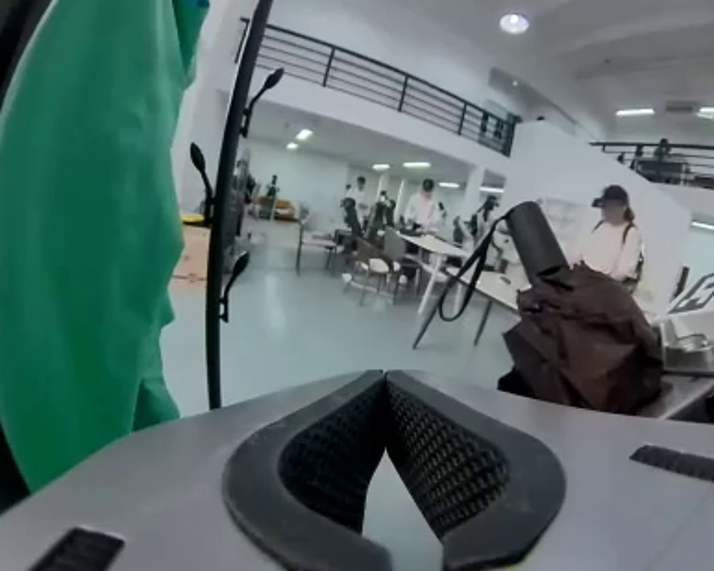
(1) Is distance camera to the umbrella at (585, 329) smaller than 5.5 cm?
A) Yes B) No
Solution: B
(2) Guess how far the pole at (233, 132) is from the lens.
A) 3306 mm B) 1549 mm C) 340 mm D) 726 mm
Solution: C
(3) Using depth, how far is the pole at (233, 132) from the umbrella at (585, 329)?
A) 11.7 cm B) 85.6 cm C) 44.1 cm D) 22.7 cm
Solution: C
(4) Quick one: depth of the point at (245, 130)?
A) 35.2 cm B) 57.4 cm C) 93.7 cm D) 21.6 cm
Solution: A
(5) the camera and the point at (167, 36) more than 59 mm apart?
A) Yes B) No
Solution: A
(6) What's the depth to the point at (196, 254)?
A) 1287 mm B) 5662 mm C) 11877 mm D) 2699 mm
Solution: D
